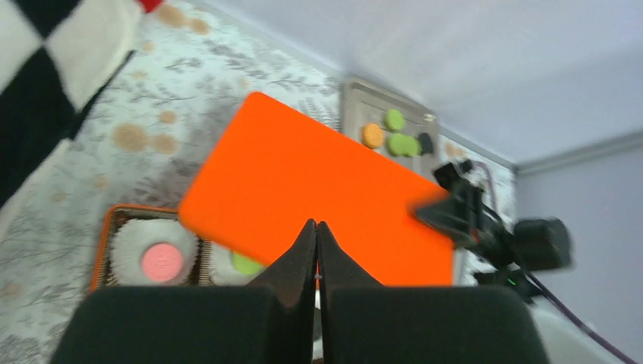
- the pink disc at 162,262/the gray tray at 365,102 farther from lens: The gray tray.
